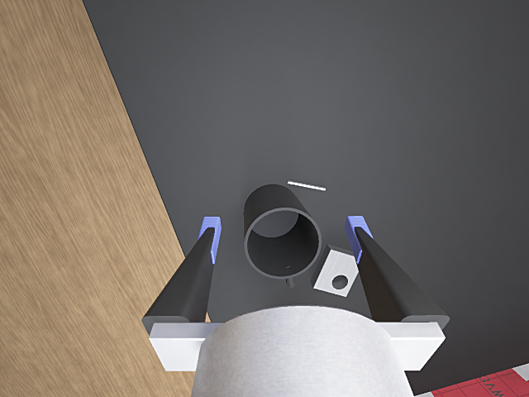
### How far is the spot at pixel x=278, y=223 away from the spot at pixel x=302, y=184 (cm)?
~6 cm

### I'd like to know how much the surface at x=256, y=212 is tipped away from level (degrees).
~89 degrees

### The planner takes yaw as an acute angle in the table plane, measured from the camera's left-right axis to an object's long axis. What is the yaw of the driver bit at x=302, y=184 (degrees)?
~12 degrees

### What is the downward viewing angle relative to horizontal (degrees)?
~73 degrees

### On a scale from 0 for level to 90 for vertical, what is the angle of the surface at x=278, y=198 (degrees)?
~90 degrees

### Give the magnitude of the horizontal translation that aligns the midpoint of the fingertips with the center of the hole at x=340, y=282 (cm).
~21 cm

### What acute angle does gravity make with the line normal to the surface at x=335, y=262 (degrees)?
~0 degrees

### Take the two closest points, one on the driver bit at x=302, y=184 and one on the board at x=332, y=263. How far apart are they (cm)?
~8 cm

